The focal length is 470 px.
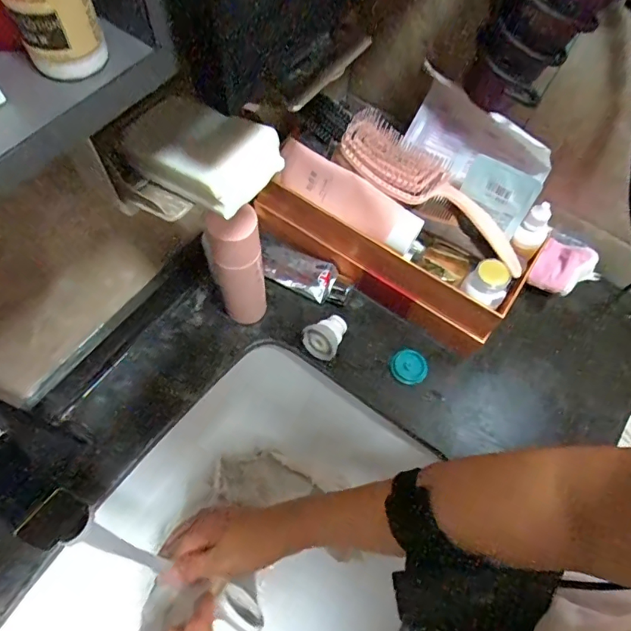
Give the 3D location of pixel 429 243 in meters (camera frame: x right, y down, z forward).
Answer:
(0.127, -0.080, 0.520)

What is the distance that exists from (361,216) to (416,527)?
0.997ft

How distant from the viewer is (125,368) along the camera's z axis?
51.0 centimetres

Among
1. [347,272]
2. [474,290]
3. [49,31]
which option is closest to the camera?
[49,31]

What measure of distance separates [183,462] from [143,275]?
248 mm

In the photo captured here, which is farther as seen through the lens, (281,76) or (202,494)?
(202,494)

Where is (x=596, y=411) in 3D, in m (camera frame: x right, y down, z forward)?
(0.343, 0.117, 0.572)

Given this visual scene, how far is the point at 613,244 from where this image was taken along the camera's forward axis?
58.8cm

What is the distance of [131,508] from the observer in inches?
21.93

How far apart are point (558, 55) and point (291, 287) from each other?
35.0 centimetres

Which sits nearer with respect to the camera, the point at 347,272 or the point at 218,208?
the point at 218,208

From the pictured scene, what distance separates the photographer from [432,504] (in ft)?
1.219

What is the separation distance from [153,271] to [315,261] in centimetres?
19.0

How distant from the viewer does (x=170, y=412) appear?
0.525 metres

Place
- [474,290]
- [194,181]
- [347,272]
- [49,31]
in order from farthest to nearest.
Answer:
[347,272] > [474,290] > [194,181] > [49,31]

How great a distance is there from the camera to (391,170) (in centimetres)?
48.6

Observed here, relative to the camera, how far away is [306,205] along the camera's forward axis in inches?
20.51

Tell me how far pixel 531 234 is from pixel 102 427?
483 millimetres

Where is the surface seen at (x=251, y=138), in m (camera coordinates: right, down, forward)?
(-0.042, -0.116, 0.306)

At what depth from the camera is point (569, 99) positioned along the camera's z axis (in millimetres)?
487

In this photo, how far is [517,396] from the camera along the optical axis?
579 millimetres

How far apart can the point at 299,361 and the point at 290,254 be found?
0.133 m
